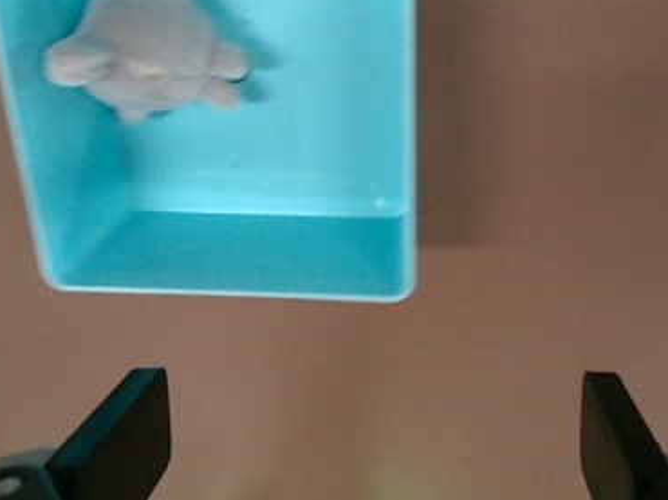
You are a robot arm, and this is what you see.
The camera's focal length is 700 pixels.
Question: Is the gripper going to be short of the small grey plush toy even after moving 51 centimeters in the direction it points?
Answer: no

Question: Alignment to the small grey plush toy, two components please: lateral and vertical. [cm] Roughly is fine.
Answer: That's 16 centimeters left and 10 centimeters up.

